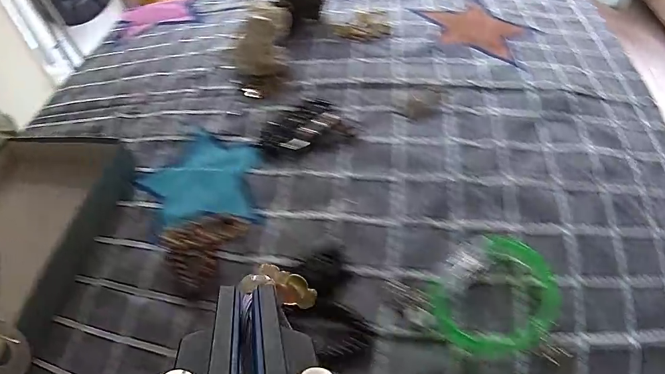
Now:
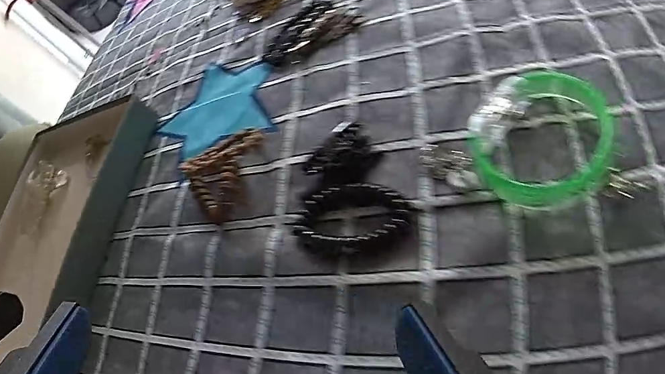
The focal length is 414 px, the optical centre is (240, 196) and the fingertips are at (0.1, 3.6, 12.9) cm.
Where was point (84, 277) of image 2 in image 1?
[43, 312]
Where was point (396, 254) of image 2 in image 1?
[351, 368]
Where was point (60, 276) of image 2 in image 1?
[24, 309]
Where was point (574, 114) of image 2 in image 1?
[526, 278]
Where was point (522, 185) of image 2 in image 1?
[466, 336]
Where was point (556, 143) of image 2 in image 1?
[505, 301]
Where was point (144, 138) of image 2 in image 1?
[120, 184]
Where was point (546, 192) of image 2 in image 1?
[488, 347]
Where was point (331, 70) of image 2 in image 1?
[320, 178]
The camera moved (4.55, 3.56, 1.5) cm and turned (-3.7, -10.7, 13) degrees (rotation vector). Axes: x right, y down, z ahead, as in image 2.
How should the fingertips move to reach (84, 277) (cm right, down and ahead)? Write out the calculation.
In image 1: (43, 312)
Lens distortion: too large to triangulate
Estimated depth ≈ 29.9 cm
Right of the camera ≈ -12.1 cm
Down from the camera ≈ 6.2 cm
From the fingertips = (right, down, depth) - fingertips = (-12.1, 6.2, 29.9) - (0.1, 3.6, 12.9) = (-12.2, 2.6, 17.0) cm
Between the fingers? no
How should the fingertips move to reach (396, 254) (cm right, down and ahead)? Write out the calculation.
In image 1: (351, 368)
Lens distortion: too large to triangulate
Estimated depth ≈ 18.8 cm
Right of the camera ≈ 7.5 cm
Down from the camera ≈ 2.8 cm
From the fingertips = (right, down, depth) - fingertips = (7.5, 2.8, 18.8) - (0.1, 3.6, 12.9) = (7.4, -0.8, 5.9) cm
Between the fingers? no
